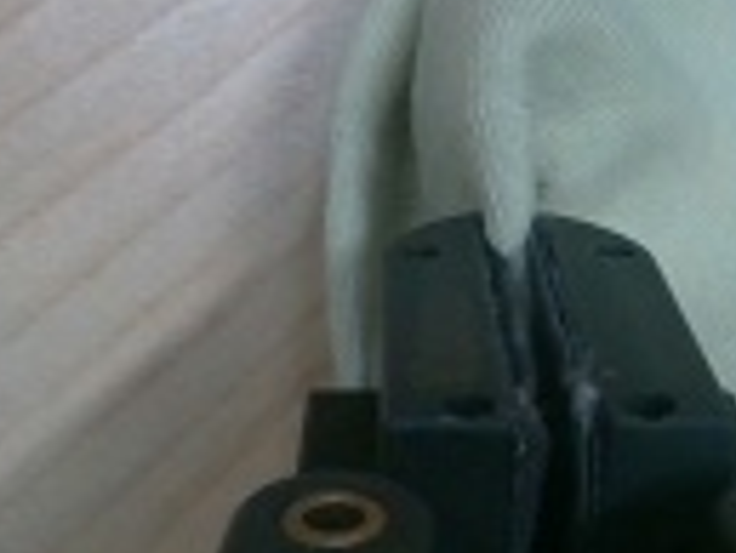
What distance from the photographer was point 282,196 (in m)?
0.13

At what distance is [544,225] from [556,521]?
0.03 m

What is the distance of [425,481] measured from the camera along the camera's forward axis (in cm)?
7.6

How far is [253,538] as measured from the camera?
0.07m

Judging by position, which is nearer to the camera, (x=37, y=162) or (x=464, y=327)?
(x=464, y=327)

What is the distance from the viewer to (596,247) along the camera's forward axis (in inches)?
3.77

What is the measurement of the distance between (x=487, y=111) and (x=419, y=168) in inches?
0.42

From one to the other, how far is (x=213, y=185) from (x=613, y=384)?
0.06m

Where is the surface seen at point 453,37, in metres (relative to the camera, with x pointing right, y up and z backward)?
(0.008, 0.022, -0.112)

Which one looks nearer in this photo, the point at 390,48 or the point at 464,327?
the point at 464,327

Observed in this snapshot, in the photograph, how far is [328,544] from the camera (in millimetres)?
69

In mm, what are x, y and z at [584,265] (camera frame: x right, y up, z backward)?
(16, 1, -93)

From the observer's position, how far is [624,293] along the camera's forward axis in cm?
9.0

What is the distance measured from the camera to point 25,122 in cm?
12.5

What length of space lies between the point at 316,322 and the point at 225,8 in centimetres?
3.6

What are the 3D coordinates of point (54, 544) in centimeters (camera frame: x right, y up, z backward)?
(-2.9, -2.5, -11.3)

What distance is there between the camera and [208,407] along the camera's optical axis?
0.12m

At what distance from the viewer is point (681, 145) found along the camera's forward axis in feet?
0.40

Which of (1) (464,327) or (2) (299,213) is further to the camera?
(2) (299,213)

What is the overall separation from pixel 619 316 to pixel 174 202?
0.179 ft

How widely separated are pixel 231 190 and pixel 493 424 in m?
0.06
